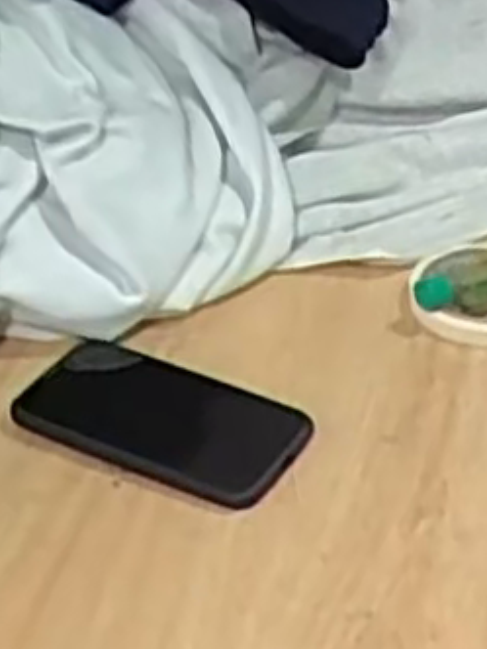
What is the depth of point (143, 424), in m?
0.69
